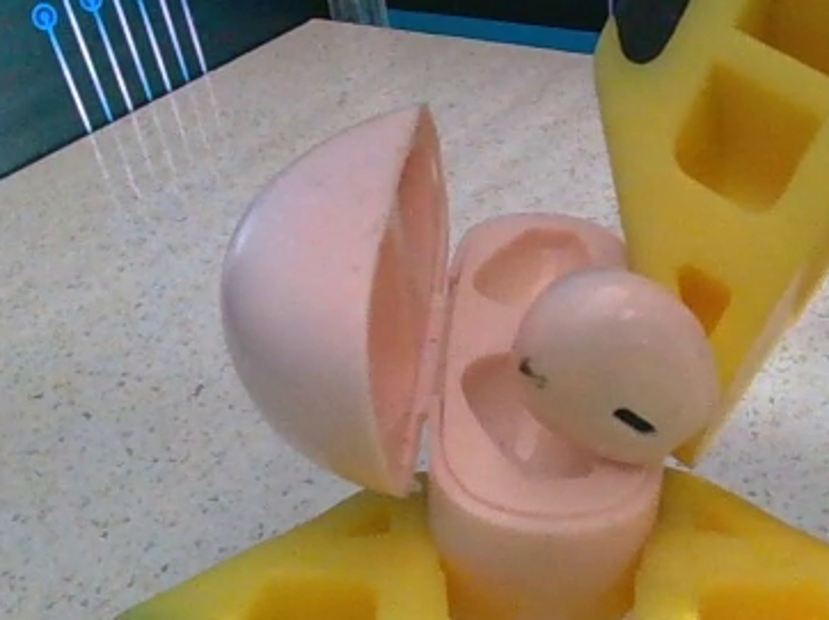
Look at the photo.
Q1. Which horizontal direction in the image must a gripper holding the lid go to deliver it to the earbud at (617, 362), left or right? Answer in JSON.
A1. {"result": "right"}

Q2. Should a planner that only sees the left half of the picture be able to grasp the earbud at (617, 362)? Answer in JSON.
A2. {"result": "no"}

